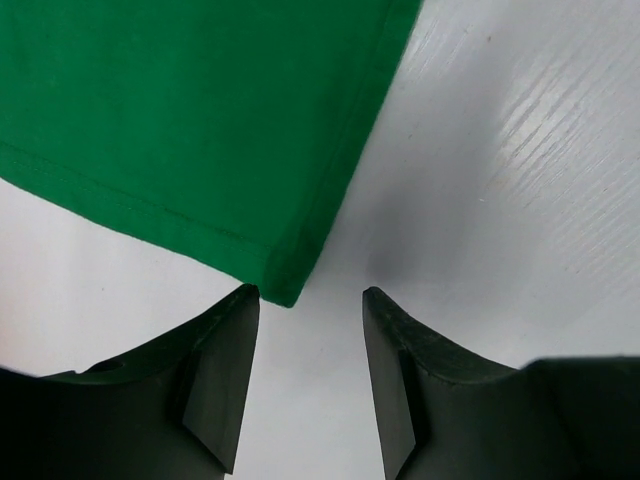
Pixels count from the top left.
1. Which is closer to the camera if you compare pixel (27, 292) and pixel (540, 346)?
pixel (540, 346)
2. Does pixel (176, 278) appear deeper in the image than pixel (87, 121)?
yes
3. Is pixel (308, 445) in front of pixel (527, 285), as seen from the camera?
no
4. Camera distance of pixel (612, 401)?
3.2 centimeters
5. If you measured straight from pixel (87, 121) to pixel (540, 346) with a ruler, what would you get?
19.7 centimeters
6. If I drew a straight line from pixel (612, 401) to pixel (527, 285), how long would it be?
11.6 centimeters
